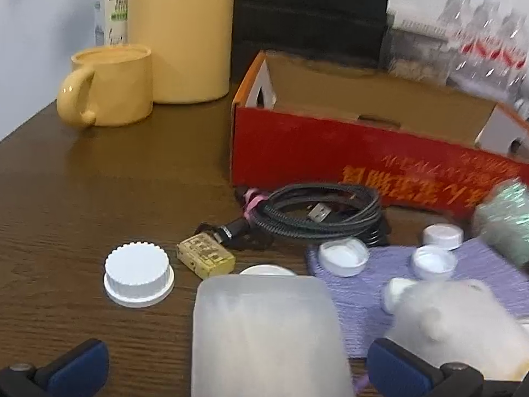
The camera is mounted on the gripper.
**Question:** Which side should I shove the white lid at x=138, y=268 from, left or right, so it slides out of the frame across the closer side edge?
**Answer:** right

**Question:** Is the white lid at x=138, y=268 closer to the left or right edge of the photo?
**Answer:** left

